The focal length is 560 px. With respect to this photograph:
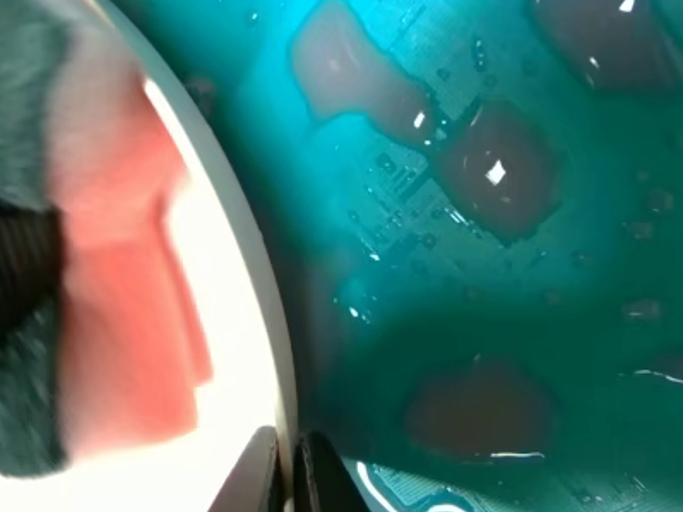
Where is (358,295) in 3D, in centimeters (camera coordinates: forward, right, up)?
(9.1, 0.3, -0.6)

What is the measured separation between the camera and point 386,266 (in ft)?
0.290

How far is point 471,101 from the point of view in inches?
3.06

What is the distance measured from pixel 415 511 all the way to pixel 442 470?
0.010 metres

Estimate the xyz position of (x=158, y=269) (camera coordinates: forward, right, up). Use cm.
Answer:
(10.1, -3.4, -0.3)

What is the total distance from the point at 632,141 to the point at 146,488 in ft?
0.371

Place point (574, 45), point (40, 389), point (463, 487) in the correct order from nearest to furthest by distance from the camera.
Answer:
point (574, 45) → point (463, 487) → point (40, 389)

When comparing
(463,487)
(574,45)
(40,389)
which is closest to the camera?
(574,45)

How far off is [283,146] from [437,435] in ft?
0.175

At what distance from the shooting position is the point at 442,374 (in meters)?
0.090

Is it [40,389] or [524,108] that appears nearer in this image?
[524,108]

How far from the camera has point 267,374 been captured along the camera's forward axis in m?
0.094

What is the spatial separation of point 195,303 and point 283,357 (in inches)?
0.78

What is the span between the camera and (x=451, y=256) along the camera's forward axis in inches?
3.32

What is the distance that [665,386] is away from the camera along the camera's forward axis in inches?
3.06

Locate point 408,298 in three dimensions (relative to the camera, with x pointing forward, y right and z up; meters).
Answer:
(0.089, 0.010, -0.007)

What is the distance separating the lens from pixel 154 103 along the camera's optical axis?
89 millimetres

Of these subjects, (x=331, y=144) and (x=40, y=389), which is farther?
(x=40, y=389)

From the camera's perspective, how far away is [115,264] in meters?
0.102

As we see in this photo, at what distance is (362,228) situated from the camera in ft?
0.290

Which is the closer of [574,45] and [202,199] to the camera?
[574,45]

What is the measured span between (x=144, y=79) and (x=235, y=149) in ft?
0.062

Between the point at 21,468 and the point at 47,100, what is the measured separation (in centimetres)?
8.8
